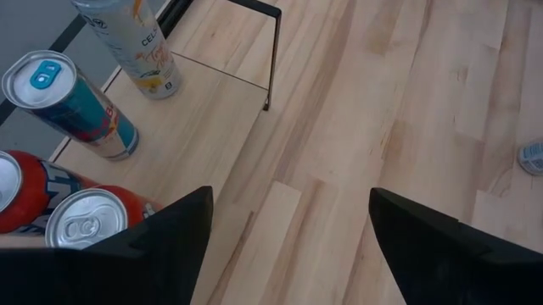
1. How far from the camera would you say the spot at pixel 101,264 is, in mm?
About 42 mm.
2. Report the depth value at the spot at pixel 355,23. Give it in mm.
About 478 mm.
3. Along the viewing direction, how far away is the spot at pixel 347,174, in mm?
About 389 mm.
4. How far away does the spot at pixel 171,186 sit from the point where this was shot, in mm?
About 323 mm.
5. How far away from the viewer does the spot at pixel 271,191 sit, in mm?
About 375 mm.
